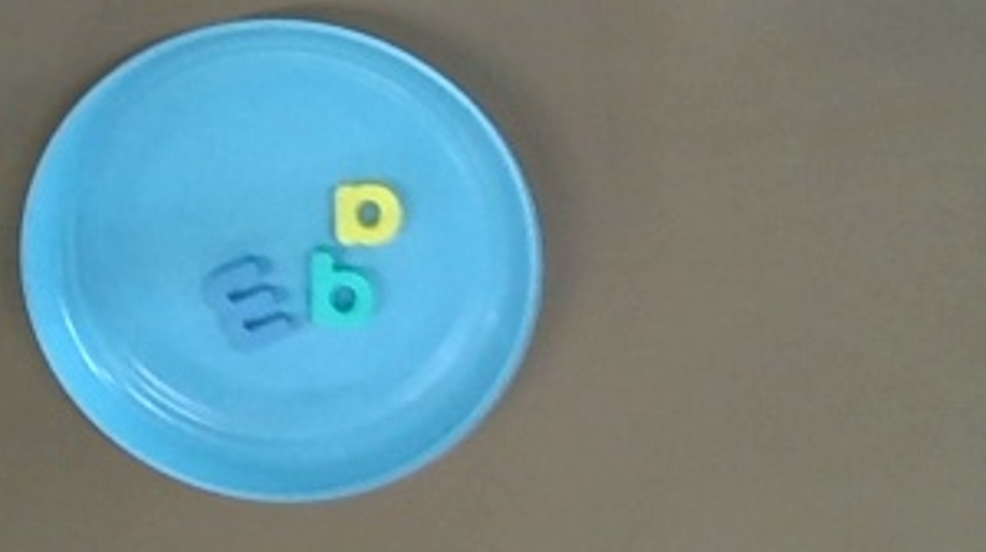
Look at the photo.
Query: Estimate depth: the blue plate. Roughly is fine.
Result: 51 cm
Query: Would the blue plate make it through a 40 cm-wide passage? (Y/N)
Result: Y
